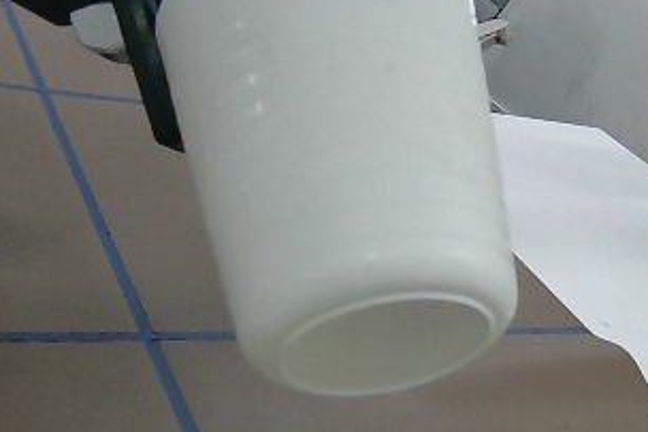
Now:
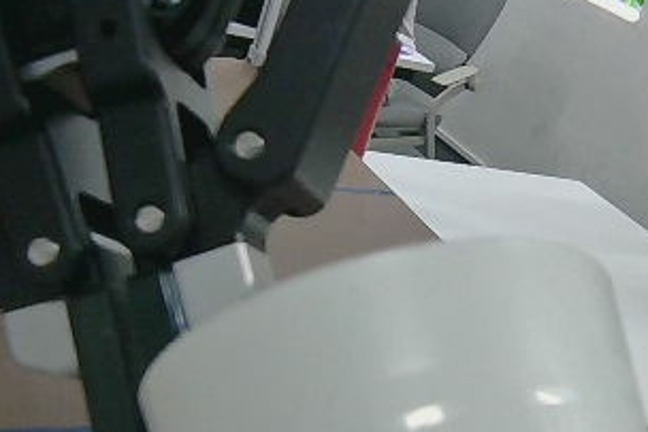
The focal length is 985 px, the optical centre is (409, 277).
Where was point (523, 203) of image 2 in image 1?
[536, 148]
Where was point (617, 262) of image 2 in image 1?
[628, 206]
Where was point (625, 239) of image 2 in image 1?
[640, 184]
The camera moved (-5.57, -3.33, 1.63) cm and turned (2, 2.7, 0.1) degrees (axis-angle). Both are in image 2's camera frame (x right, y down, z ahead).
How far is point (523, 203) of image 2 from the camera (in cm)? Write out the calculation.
Same point in image 1: (536, 148)
Lens distortion: small
With the camera's turn undone = (536, 148) rotated by (-2, -2.7, -0.1) degrees = (488, 183)
Shift in x = 488 - 523 = -35 px
Pixels from centre = 488 - 409 = 79 px
Depth = (focal length * move right - pixels from centre * move ahead) / shift = (985 * (-5.57) - 79 * 1.63) / (-35) = (-5486.45 - 128.77) / (-35) = -5615.22 / (-35) = 160.4 cm
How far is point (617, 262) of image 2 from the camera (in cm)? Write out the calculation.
Same point in image 1: (628, 206)
Lens distortion: small
With the camera's turn undone = (628, 206) rotated by (-2, -2.7, -0.1) degrees = (579, 241)
Shift in x = 579 - 617 = -38 px
Pixels from centre = 579 - 409 = 170 px
Depth = (focal length * move right - pixels from centre * move ahead) / shift = (985 * (-5.57) - 170 * 1.63) / (-38) = (-5486.45 - 277.1) / (-38) = -5763.55 / (-38) = 151.7 cm
